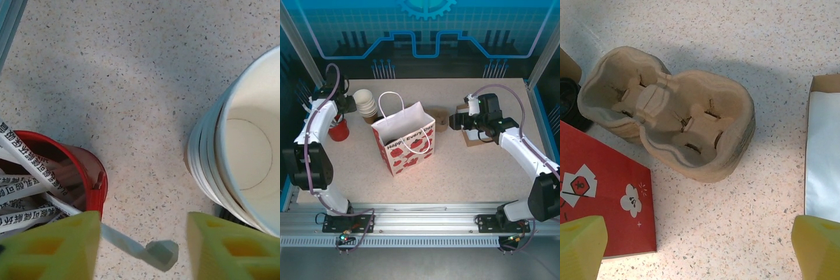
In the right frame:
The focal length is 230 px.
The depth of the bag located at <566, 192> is 0.18 m.
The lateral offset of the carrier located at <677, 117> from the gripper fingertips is 0.02 m left.
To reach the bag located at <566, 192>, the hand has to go left.
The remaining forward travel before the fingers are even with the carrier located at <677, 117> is 0.18 m.
